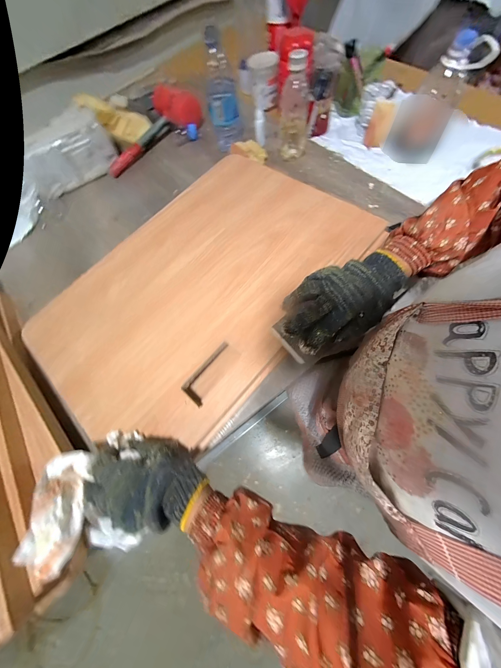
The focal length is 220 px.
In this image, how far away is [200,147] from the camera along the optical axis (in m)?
0.60

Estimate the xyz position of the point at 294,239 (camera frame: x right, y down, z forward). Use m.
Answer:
(0.080, -0.170, 0.400)

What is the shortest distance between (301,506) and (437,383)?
1072 millimetres

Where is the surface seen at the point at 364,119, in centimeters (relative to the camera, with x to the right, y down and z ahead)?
(27.2, -51.1, 53.1)

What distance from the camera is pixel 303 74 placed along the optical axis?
1.367ft

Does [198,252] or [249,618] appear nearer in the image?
[249,618]

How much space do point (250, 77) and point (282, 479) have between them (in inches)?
57.36

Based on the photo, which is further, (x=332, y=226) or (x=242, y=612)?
(x=332, y=226)

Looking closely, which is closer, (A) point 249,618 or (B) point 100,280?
(A) point 249,618

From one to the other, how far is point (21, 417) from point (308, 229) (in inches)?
22.27

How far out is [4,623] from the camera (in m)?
0.21

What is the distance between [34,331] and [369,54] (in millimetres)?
927

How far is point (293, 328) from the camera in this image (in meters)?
0.29

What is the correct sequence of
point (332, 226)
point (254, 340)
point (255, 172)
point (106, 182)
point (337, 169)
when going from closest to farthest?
1. point (254, 340)
2. point (332, 226)
3. point (255, 172)
4. point (337, 169)
5. point (106, 182)

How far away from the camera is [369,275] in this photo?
10.83 inches

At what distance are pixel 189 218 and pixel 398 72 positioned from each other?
2.500ft

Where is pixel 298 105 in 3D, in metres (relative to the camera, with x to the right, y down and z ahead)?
(0.099, -0.471, 0.460)

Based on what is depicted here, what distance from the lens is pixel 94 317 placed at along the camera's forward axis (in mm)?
382

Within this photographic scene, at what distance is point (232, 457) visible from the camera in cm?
106.1

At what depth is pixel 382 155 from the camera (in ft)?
1.72

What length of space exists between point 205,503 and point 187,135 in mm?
823

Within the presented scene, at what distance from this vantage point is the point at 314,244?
15.47 inches

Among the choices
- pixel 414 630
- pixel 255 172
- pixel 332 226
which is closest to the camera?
pixel 414 630
